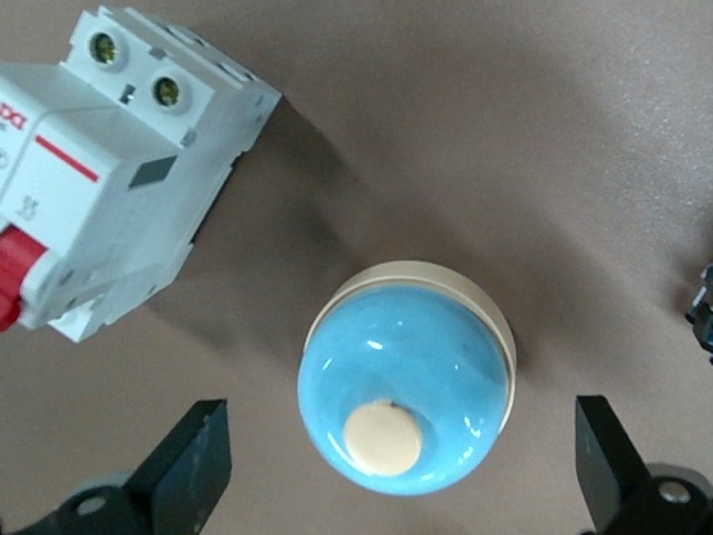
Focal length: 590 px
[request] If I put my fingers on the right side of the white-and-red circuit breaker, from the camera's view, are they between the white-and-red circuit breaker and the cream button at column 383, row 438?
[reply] yes
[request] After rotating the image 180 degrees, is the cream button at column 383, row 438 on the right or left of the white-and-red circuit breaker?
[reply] left
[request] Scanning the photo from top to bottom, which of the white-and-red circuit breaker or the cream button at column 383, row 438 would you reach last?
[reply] the cream button
